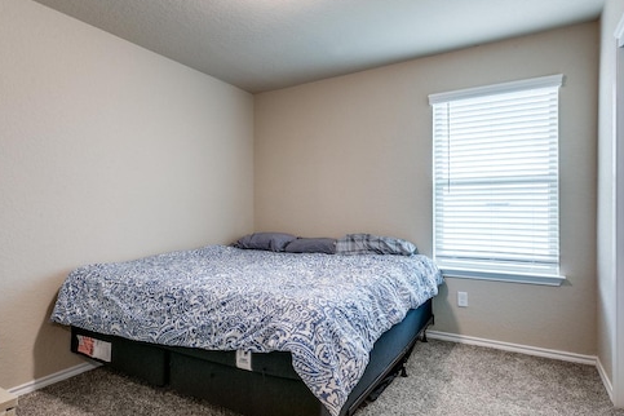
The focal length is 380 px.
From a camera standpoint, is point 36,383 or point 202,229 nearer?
point 36,383

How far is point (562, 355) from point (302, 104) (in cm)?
310

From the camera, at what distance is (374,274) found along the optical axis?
2.32 m

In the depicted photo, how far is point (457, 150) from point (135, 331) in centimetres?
272

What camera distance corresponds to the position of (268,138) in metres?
4.15

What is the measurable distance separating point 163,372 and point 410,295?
153cm

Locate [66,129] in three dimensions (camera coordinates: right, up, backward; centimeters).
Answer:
(-166, 53, -249)

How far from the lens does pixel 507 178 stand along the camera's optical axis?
9.79ft

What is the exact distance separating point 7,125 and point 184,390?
187 centimetres

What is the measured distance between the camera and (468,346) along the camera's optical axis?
3054mm

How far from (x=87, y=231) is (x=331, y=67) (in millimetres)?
2450

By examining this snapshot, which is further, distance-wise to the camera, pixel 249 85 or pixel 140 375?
pixel 249 85

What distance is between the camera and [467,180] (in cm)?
314

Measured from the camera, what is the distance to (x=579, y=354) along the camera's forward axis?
9.00 feet

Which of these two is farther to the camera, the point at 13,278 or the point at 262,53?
the point at 262,53

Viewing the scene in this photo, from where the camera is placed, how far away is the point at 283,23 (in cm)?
265

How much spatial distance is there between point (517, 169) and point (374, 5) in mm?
1646

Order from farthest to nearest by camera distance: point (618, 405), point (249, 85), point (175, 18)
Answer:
1. point (249, 85)
2. point (175, 18)
3. point (618, 405)

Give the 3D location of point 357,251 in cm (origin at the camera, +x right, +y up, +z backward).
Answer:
(39, -37, -327)

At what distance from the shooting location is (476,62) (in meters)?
3.07

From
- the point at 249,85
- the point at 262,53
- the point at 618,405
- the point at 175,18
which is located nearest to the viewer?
the point at 618,405

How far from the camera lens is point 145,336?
2017 mm

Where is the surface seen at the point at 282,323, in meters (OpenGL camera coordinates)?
(-0.13, -0.50, -1.62)
